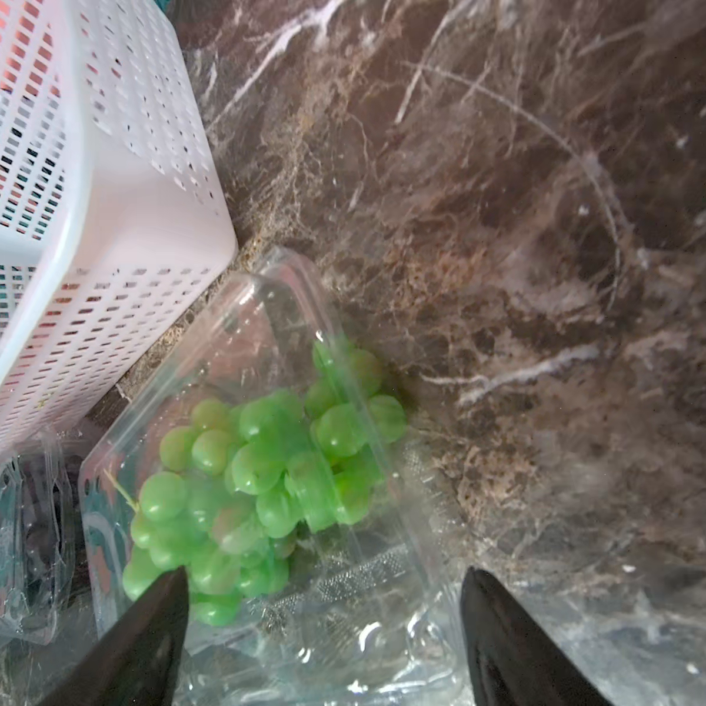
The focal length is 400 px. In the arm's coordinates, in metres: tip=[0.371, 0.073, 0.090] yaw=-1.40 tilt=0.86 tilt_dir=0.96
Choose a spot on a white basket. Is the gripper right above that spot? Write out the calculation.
White basket: pixel (72, 197)
Where the gripper would land: (450, 519)
Error right in the image ≈ -0.085 m
Error up in the image ≈ 0.106 m
Image right, in the arm's axes = (cos(yaw), sin(yaw)) = (cos(-1.40), sin(-1.40)) = (0.170, -0.985)
Image up, in the arm's axes = (-sin(yaw), cos(yaw)) = (0.985, 0.170)
Move = error right × image right + error up × image up = -0.085 × (0.170, -0.985) + 0.106 × (0.985, 0.170) = (0.090, 0.102) m
Goal = tip + move = (0.371, 0.073) + (0.090, 0.102) = (0.461, 0.175) m
Length of the move = √(0.090² + 0.102²) = 0.136 m
Lined up (within 0.02 m)? 0.136 ≥ 0.02, so no
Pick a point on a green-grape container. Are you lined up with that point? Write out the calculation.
Green-grape container: pixel (354, 636)
Where the gripper would land: (450, 519)
Error right in the image ≈ -0.047 m
Error up in the image ≈ -0.057 m
Image right, in the arm's axes = (cos(yaw), sin(yaw)) = (cos(-1.40), sin(-1.40)) = (0.170, -0.985)
Image up, in the arm's axes = (-sin(yaw), cos(yaw)) = (0.985, 0.170)
Move = error right × image right + error up × image up = -0.047 × (0.170, -0.985) + (-0.057) × (0.985, 0.170) = (-0.064, 0.037) m
Goal = tip + move = (0.371, 0.073) + (-0.064, 0.037) = (0.307, 0.110) m
Length of the move = √((-0.064)² + 0.037²) = 0.074 m
Lined up (within 0.02 m)? 0.074 ≥ 0.02, so no
